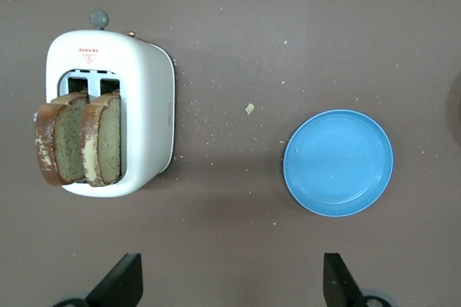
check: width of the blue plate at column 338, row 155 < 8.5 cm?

no

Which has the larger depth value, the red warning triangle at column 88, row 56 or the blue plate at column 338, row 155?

It's the blue plate.

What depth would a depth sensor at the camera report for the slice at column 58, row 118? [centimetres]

33.8 cm, roughly.

